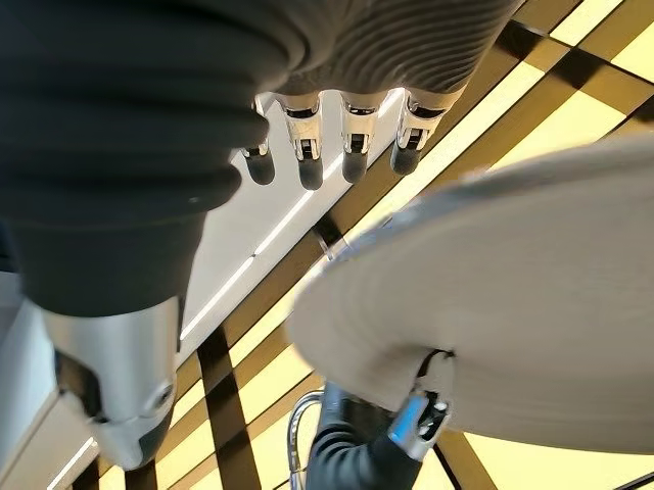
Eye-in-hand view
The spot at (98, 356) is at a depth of 6.2 centimeters.
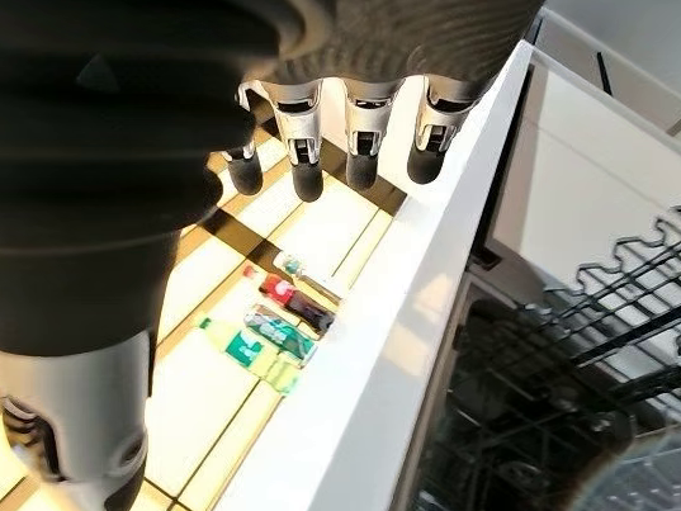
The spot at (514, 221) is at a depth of 49.5 centimeters.
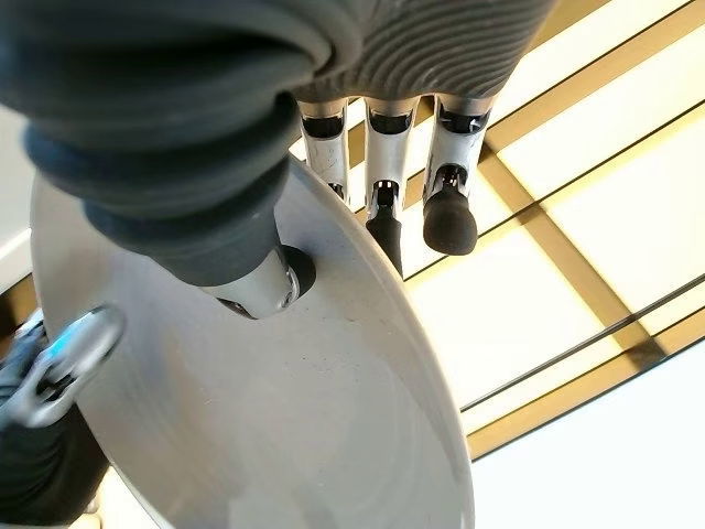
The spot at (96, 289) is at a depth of 18.3 centimeters.
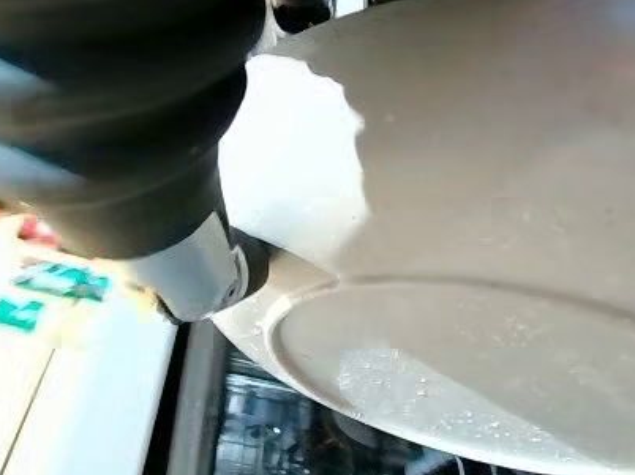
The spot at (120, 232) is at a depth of 7.4 centimeters.
